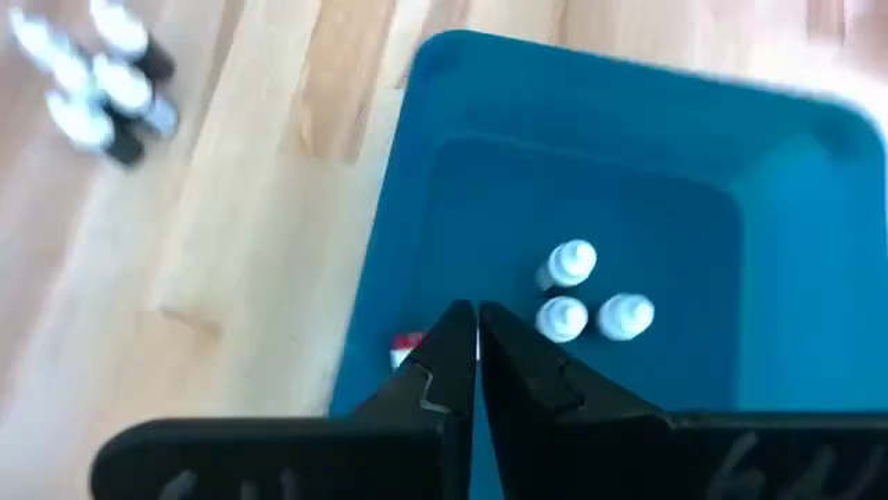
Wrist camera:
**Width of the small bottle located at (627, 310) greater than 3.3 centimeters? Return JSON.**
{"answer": false}

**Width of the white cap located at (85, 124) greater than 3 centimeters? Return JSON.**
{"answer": false}

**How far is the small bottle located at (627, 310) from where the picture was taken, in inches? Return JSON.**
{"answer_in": 7.5}

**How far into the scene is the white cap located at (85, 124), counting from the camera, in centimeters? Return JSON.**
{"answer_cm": 20.4}

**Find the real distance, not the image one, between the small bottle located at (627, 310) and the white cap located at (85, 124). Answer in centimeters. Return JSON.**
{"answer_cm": 25.5}

